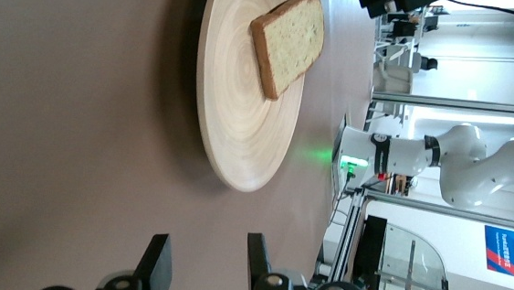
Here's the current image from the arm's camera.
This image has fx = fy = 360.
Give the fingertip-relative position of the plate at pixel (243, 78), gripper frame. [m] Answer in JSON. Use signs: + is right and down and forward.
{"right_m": 0.024, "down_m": -0.088, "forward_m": 0.279}
